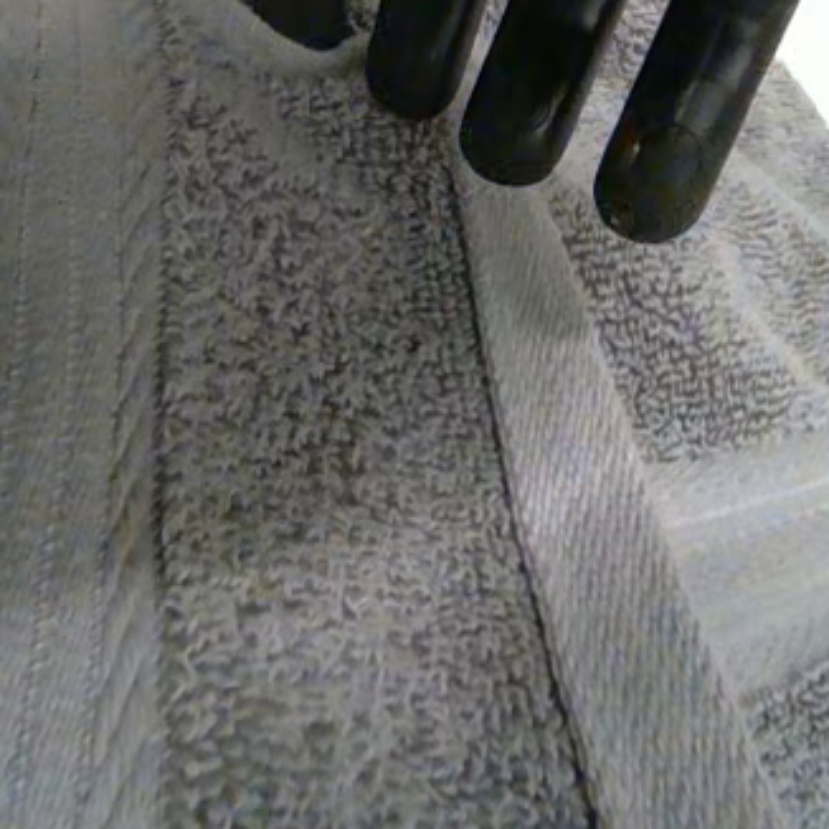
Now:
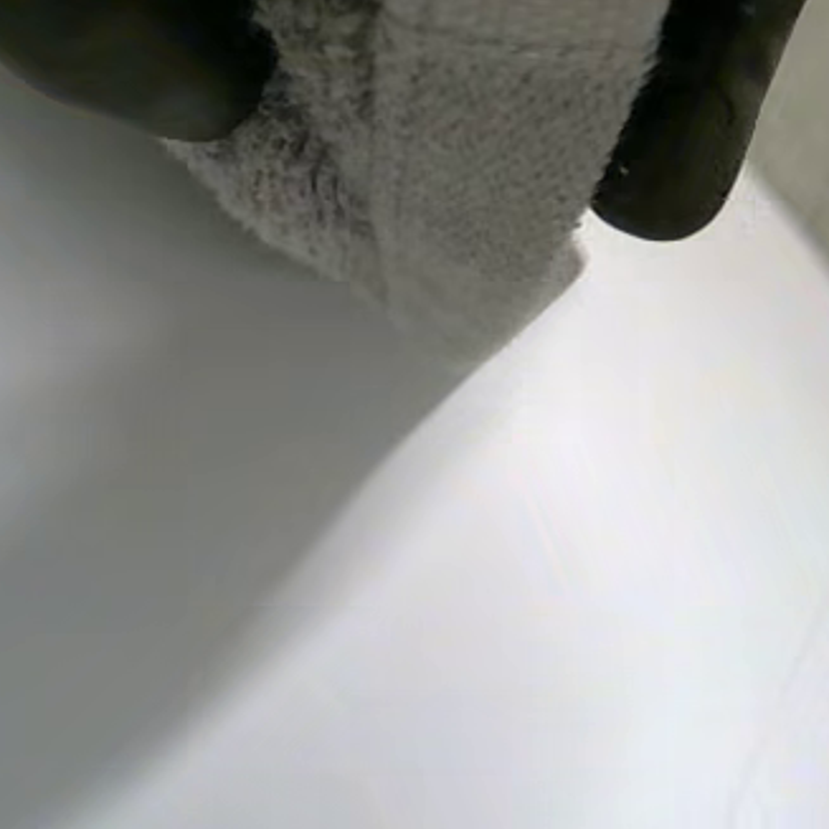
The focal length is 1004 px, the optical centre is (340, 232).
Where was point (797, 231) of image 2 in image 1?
out of view
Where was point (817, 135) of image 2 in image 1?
out of view
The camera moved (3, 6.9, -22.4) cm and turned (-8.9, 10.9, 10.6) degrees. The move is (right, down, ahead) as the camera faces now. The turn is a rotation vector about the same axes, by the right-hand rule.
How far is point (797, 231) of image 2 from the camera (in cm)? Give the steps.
In image 1: out of view, so can't triangulate
Depth ≈ 67.1 cm
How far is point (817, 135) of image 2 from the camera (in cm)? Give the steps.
In image 1: out of view, so can't triangulate
Depth ≈ 65.8 cm
